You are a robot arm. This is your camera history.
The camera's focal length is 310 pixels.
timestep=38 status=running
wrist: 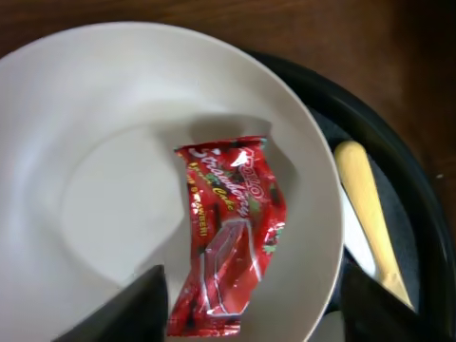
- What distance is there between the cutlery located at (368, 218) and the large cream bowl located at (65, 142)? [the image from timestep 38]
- 7.7 in
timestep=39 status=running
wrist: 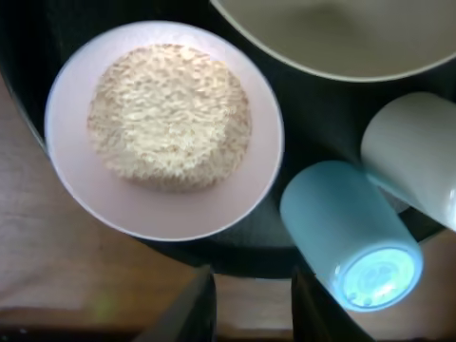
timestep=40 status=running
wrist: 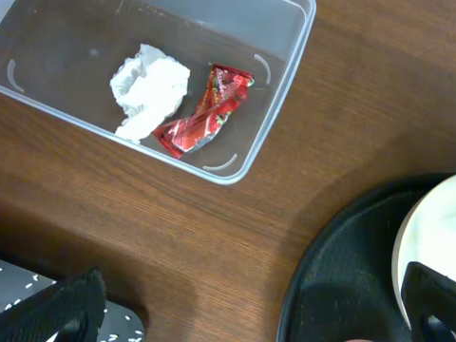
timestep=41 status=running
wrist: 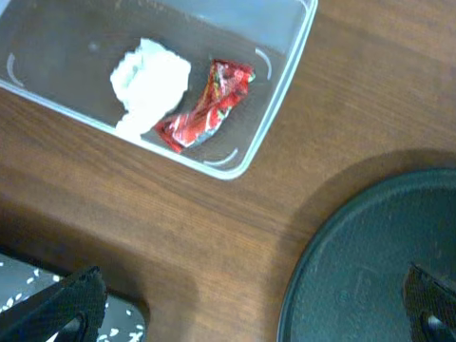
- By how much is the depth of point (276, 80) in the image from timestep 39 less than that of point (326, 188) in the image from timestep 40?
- 4.9 in
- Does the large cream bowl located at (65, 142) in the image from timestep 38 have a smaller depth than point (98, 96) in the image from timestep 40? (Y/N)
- Y
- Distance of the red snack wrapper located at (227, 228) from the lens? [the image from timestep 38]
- 7.1 in
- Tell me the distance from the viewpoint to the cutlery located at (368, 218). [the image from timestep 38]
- 8.1 in
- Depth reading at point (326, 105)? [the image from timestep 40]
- 13.5 in
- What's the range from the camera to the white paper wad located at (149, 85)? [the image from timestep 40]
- 12.6 in
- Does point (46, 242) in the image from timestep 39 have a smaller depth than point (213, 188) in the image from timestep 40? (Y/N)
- Y
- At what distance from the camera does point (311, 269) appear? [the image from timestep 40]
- 11.9 in
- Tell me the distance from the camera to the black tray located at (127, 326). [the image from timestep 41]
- 11.7 in
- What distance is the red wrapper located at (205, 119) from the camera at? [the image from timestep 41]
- 11.8 in
